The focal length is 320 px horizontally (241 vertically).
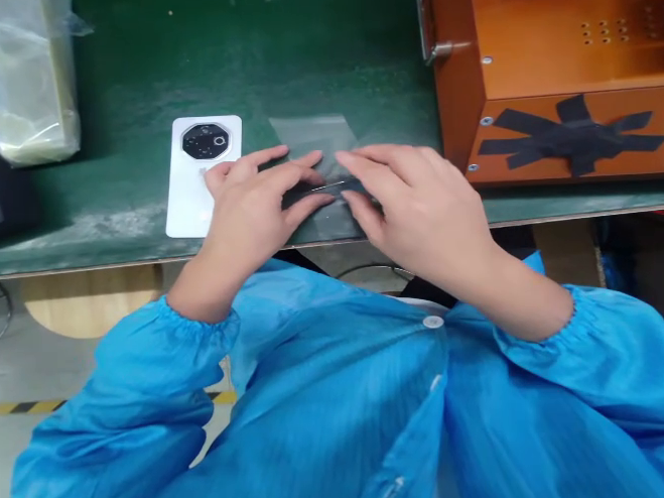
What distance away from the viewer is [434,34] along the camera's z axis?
0.845ft

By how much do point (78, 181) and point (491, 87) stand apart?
397mm

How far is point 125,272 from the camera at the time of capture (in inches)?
25.29

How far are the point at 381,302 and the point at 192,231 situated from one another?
0.244 meters

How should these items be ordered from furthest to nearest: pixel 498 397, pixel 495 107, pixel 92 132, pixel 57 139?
1. pixel 92 132
2. pixel 57 139
3. pixel 498 397
4. pixel 495 107

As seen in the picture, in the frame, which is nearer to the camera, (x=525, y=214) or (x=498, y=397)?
(x=498, y=397)

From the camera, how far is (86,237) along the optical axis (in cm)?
32.3

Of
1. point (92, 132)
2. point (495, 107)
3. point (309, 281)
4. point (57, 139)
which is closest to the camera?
point (495, 107)

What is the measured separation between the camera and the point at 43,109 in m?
0.270

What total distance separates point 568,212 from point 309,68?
30.9 centimetres

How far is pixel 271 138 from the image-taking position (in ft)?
1.012

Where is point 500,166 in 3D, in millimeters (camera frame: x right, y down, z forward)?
(125, -82, 242)

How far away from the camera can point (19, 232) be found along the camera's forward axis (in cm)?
32.9

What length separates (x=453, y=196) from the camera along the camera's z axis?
0.694ft

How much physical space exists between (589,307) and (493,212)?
120 millimetres

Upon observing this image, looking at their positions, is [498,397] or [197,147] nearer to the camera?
[498,397]

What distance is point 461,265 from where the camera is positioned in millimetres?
224

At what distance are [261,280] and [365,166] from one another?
323mm

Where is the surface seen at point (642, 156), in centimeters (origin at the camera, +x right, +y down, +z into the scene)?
(22.2, -8.9, 23.8)

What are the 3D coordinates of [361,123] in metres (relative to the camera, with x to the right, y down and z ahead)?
(0.028, -0.163, 0.302)

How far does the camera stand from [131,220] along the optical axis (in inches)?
12.61

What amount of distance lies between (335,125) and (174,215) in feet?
0.662

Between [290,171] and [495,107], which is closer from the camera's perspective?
[495,107]
